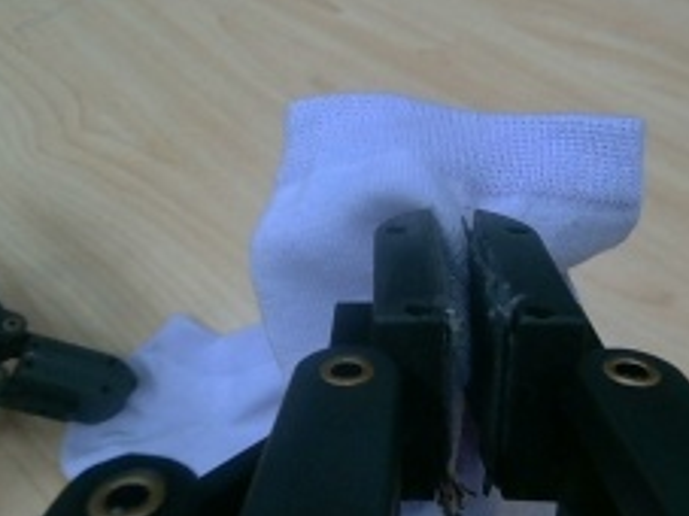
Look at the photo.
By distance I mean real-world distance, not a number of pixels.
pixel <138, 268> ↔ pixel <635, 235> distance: 8.6 inches.
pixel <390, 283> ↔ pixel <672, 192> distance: 10.0 inches.
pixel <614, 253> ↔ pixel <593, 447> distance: 9.0 inches.
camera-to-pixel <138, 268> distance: 11.9 inches.
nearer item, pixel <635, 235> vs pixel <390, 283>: Pixel <390, 283>.
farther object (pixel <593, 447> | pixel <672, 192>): Pixel <672, 192>.
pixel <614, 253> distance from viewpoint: 10.7 inches.
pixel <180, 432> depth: 9.8 inches.
